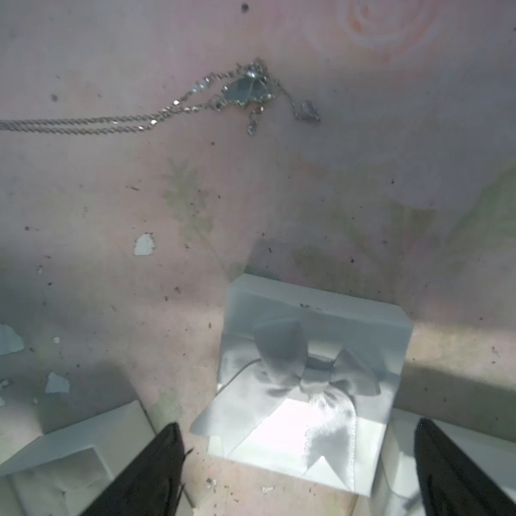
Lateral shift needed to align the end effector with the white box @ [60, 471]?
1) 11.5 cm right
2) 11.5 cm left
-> 2)
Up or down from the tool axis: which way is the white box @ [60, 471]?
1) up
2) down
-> 2)
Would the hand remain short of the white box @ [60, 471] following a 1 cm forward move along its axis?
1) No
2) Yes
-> 2)
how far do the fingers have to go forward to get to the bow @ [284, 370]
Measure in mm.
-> 25 mm
